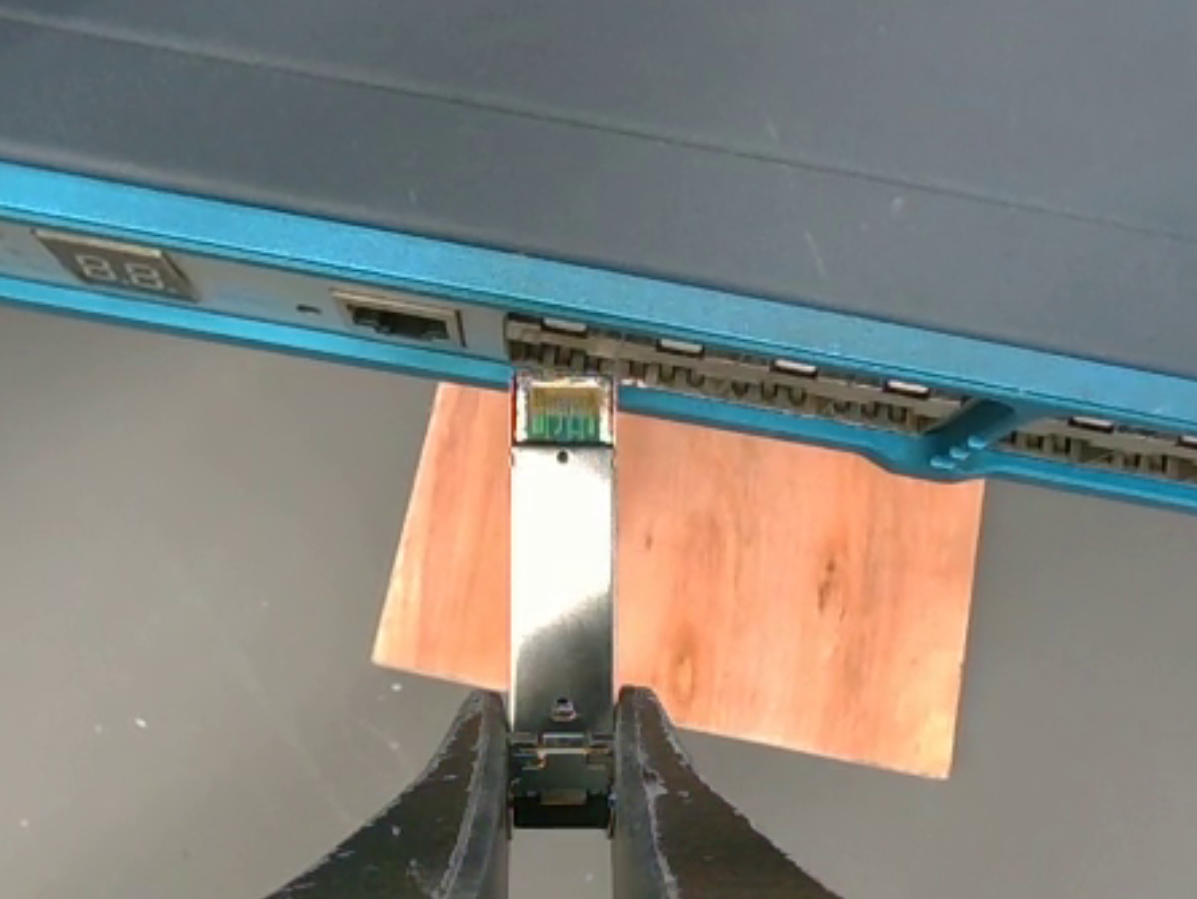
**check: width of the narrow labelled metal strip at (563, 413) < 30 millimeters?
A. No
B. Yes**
B

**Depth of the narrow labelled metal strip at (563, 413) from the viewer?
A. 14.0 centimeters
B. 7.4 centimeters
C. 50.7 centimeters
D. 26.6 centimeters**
A

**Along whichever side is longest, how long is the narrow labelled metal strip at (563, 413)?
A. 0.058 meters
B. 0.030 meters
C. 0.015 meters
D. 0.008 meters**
A

